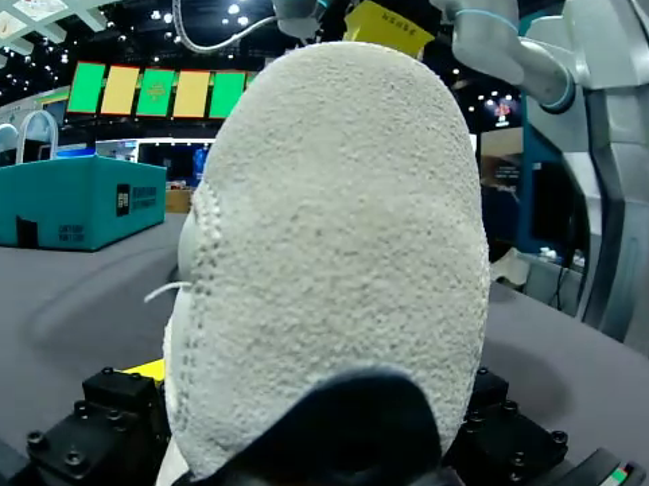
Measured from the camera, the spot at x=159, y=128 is 163 in away.
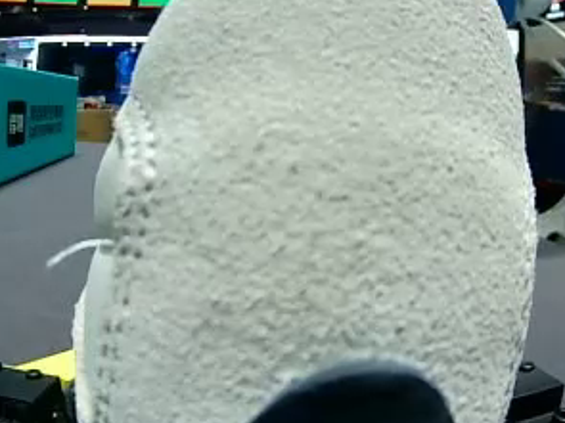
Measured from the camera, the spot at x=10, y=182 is 16 in away.
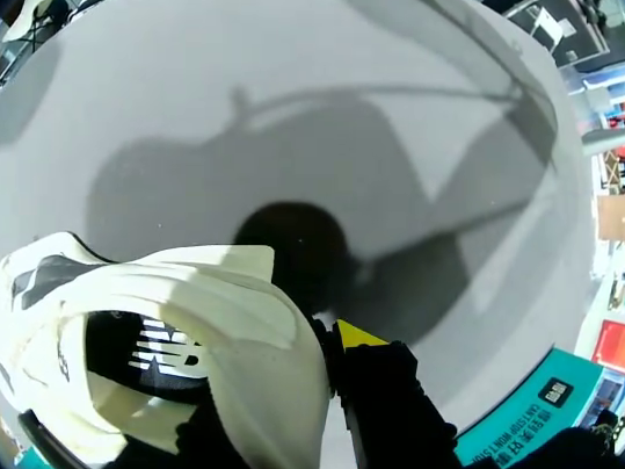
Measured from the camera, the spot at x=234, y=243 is 6 in away.
